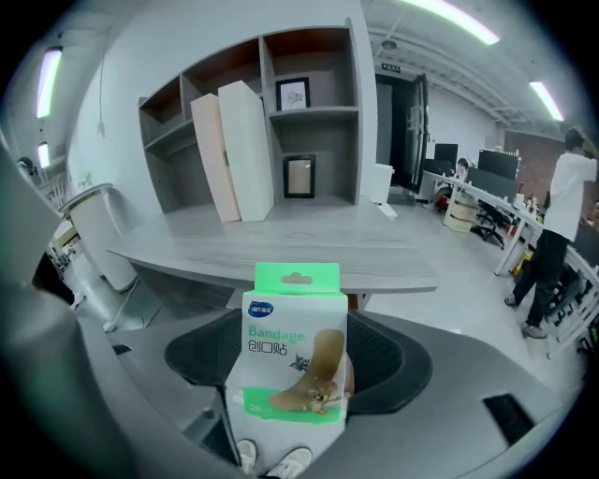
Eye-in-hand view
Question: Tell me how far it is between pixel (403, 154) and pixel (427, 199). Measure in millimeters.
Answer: 1064 millimeters

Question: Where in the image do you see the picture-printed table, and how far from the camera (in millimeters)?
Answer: I don't see any picture-printed table in this image.

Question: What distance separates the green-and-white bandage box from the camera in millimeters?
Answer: 83 millimeters

